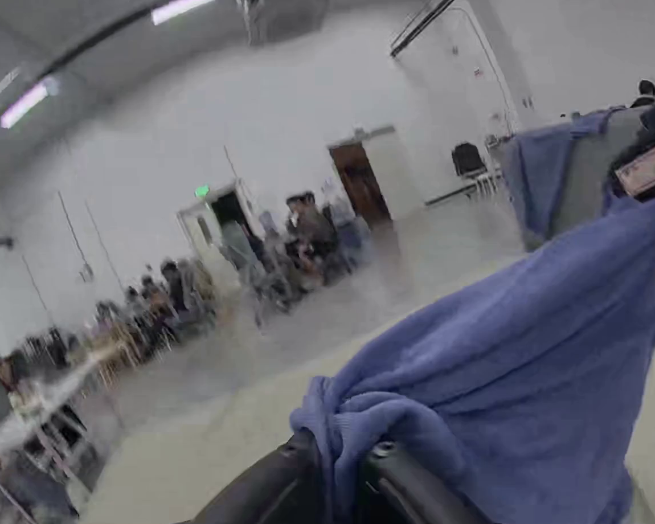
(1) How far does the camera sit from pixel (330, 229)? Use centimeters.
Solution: About 440.6 centimeters from the camera.
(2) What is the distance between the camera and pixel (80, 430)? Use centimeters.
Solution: Maybe 125.0 centimeters.
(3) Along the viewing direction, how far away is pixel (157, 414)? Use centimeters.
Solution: Estimated at 252.9 centimeters.
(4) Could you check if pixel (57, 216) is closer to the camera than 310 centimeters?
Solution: no
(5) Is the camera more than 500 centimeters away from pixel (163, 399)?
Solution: no
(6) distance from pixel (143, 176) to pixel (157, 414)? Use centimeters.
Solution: Approximately 566.7 centimeters.
